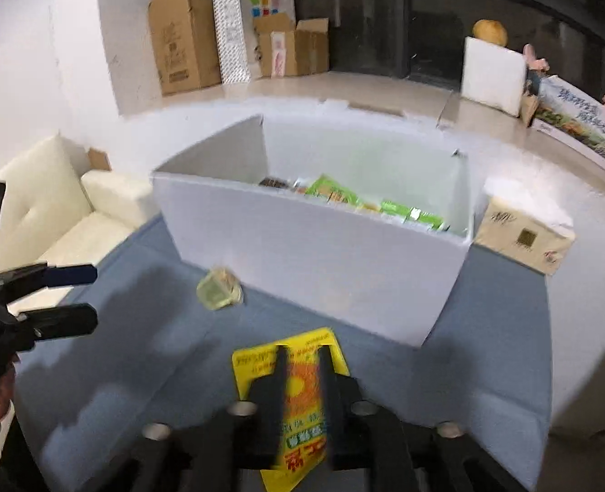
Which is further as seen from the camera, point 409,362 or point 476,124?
point 476,124

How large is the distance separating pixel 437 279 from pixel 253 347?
15.8 centimetres

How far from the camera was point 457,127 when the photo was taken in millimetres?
323

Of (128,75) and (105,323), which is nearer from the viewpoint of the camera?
(105,323)

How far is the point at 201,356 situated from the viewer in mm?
218

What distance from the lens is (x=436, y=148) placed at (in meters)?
0.290

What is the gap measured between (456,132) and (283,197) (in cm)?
30.2

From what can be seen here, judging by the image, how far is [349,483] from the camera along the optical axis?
0.135 m

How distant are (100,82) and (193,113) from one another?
1.698ft

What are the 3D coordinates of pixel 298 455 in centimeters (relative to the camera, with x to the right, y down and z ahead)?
(-0.2, 13.1, 13.9)

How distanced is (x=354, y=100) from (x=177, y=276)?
14.57 inches

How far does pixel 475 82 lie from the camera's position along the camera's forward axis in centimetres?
50.9

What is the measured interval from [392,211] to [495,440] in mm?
264

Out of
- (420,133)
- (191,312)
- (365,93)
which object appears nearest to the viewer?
(191,312)

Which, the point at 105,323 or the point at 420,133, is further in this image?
the point at 420,133

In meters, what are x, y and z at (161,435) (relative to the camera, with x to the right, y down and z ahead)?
(-0.038, 0.049, 0.055)

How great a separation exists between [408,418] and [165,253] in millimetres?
326

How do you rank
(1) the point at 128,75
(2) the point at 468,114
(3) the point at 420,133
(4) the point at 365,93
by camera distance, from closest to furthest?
(3) the point at 420,133 < (2) the point at 468,114 < (4) the point at 365,93 < (1) the point at 128,75

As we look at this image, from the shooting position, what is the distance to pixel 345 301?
219 mm

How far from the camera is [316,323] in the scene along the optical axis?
241 millimetres

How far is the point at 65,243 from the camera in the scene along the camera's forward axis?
82.4 cm

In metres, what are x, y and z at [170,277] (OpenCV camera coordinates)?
(-0.151, 0.033, 0.294)

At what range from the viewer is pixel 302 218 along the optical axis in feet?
0.606
